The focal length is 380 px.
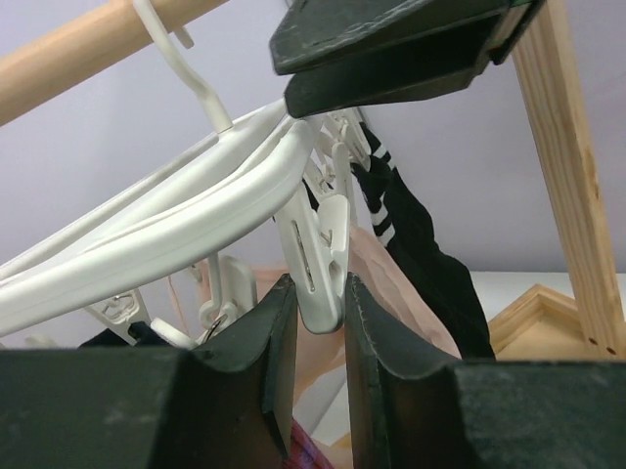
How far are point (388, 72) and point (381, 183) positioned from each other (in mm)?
113

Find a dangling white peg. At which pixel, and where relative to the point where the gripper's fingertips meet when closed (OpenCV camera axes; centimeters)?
[318, 249], offset (-0.1, -1.4, -1.8)

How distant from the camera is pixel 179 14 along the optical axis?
225mm

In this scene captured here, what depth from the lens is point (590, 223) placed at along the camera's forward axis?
0.380 meters

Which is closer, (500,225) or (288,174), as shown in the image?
(288,174)

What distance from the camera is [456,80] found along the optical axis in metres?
0.164

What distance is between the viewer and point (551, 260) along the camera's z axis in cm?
66.6

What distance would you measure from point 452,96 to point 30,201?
1.901 feet

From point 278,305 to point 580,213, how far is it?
15.40 inches

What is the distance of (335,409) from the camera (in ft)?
2.078

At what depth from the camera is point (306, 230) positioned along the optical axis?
0.132m

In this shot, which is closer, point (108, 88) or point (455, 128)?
point (108, 88)

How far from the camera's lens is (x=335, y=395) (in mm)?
661

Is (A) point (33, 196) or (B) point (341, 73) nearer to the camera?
(B) point (341, 73)

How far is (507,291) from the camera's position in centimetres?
66.4

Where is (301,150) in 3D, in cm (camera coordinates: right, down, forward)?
(-0.5, -2.8, 12.9)

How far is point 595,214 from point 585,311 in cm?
15.8

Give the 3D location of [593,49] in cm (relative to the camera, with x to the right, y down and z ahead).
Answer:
(33.7, -22.7, 46.2)
